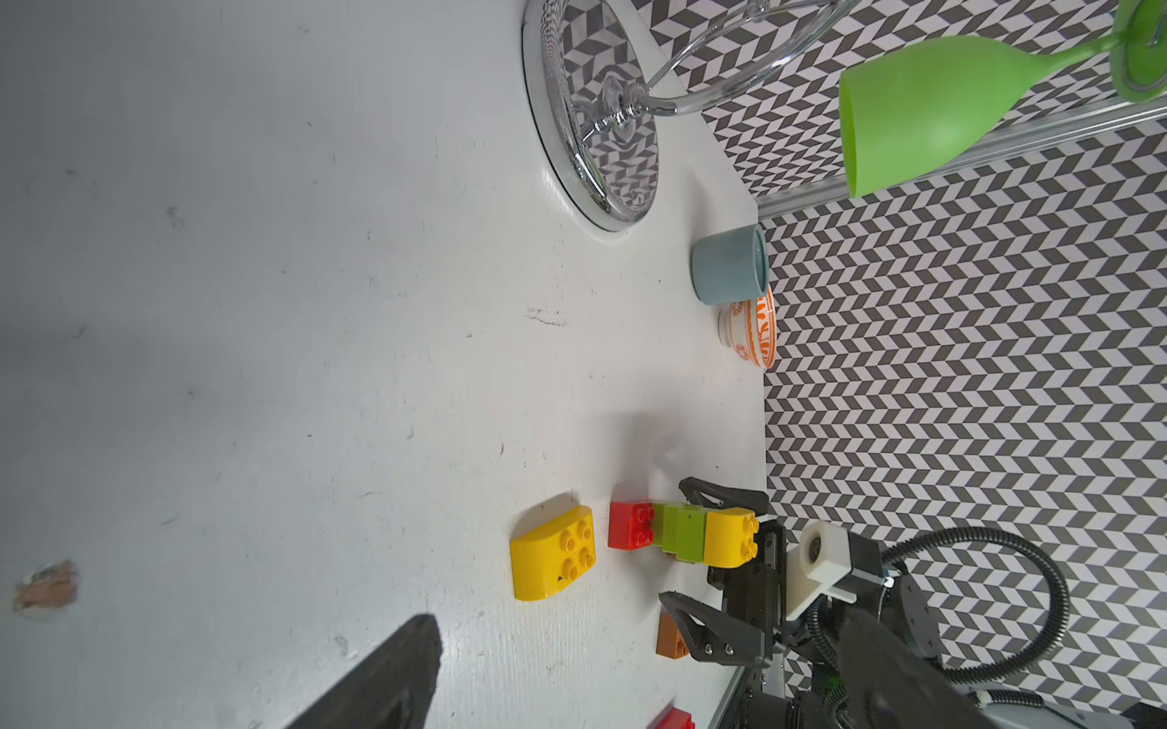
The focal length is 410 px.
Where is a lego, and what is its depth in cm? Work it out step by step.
Position in the image: (553, 553)
Edge pixels: (513, 578), (593, 536)
Span in pixels = √((593 - 513)² + (578 - 536)²) = 90 px
True span ≈ 5.4 cm
Distance from the camera = focal length × true span / span in pixels = 410 × 5.4 / 90 = 24.6 cm
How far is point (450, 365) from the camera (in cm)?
20.5
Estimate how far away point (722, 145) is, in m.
0.63
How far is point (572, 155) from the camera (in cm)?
28.0
